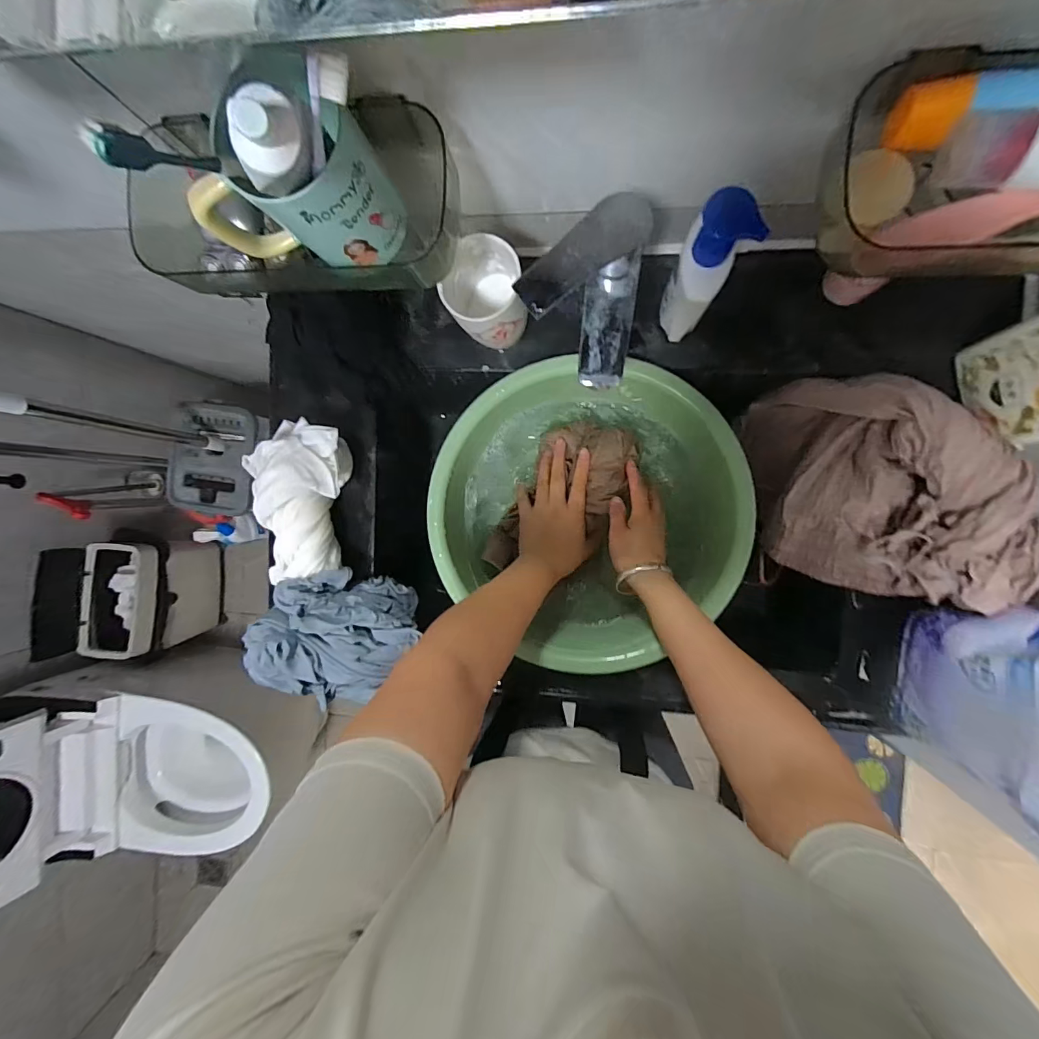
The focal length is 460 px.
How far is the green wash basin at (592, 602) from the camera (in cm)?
54.3
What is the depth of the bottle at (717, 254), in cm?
40.2
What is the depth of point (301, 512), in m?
0.48
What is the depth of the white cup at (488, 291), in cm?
44.8
